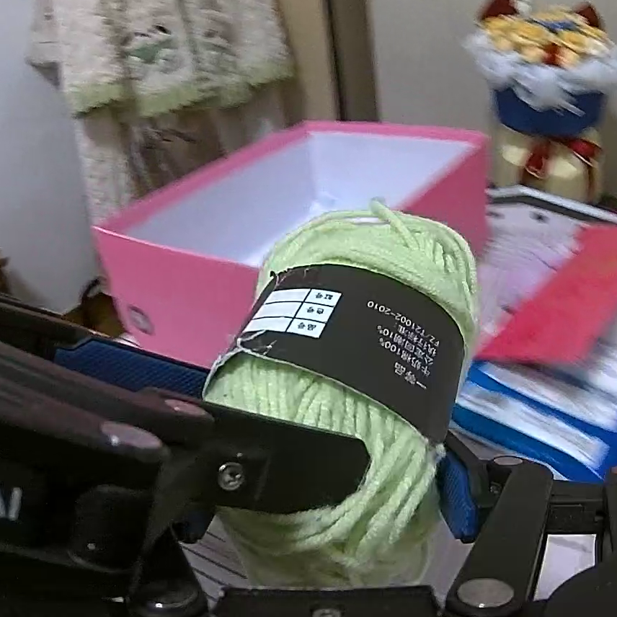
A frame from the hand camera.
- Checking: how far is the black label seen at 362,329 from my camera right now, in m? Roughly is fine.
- ~0.12m.
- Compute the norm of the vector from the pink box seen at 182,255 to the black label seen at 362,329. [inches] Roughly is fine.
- ~9in.
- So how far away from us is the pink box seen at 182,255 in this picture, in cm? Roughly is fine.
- ~32cm.
